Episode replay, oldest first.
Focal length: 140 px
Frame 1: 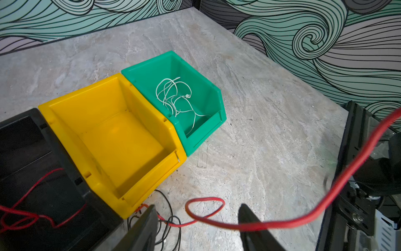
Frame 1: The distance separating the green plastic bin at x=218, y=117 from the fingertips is 22 cm.
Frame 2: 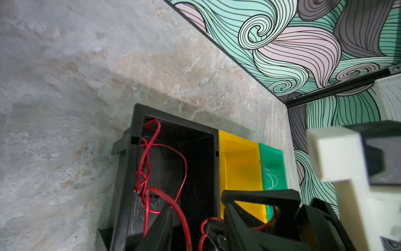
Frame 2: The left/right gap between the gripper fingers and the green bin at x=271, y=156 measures 19 cm to the right.
